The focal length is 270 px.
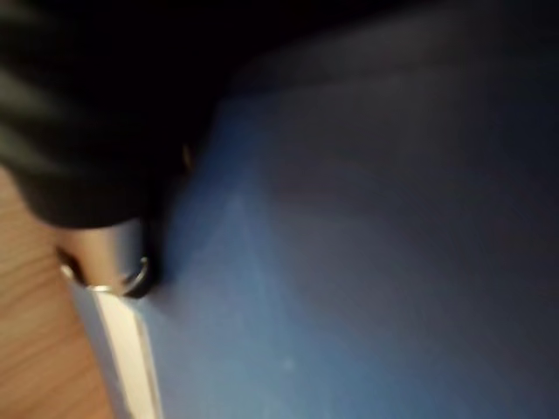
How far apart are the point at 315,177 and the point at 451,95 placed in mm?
43

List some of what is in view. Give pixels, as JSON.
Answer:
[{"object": "folder", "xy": [367, 244]}]

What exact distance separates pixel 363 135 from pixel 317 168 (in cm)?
1.6

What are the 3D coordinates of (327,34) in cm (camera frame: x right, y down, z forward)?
(1.7, -5.3, 7.8)

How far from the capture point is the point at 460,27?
0.229 feet

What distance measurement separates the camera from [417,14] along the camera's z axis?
6.6 centimetres

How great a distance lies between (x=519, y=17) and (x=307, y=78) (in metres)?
0.06

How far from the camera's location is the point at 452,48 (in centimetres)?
6.5

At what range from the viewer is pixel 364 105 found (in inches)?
3.13

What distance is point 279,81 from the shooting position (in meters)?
0.09

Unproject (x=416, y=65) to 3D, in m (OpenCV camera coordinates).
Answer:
(0.037, -0.039, 0.069)

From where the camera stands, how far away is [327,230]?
9.1 centimetres

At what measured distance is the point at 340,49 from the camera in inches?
3.05

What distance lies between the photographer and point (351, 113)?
8.0 cm
